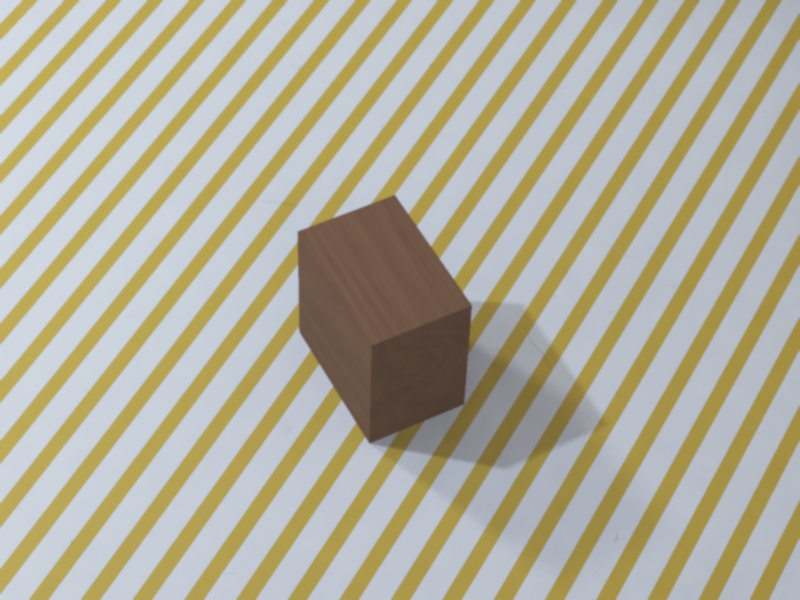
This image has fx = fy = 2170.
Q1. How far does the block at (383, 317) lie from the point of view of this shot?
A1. Relative to the camera, the block at (383, 317) sits at a depth of 54.9 cm.

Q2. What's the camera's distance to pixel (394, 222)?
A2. Seen from the camera, pixel (394, 222) lies at a depth of 56.9 cm.

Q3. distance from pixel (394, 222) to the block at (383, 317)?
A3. The distance separating pixel (394, 222) and the block at (383, 317) is roughly 3.2 cm.

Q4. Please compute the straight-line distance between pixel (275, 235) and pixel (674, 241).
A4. The actual distance between pixel (275, 235) and pixel (674, 241) is close to 11.4 cm.

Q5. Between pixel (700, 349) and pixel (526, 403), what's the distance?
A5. The Euclidean distance from pixel (700, 349) to pixel (526, 403) measures 5.2 cm.

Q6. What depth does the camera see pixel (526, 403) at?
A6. In camera coordinates, pixel (526, 403) has a depth of 58.5 cm.

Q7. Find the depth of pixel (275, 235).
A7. The camera is separated from pixel (275, 235) by 62.1 cm.

